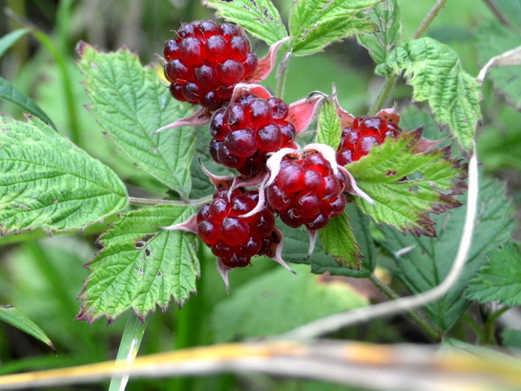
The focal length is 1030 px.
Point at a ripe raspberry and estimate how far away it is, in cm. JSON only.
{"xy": [206, 63], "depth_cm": 16.1}
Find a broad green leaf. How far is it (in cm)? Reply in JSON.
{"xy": [14, 174], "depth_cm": 16.1}
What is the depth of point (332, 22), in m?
0.165
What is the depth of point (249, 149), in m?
0.153
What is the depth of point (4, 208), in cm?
15.8
